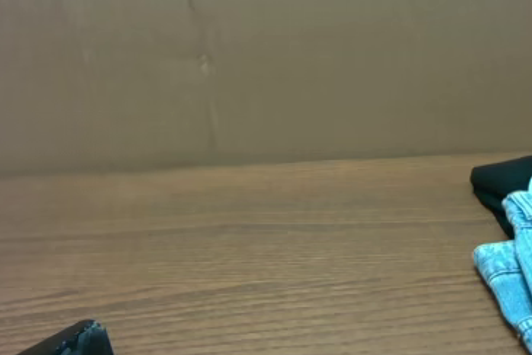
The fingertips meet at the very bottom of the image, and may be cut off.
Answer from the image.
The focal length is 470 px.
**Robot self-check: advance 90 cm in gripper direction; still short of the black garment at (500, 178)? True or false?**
false

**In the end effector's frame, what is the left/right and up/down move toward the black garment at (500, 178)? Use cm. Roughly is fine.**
18 cm right, 14 cm down

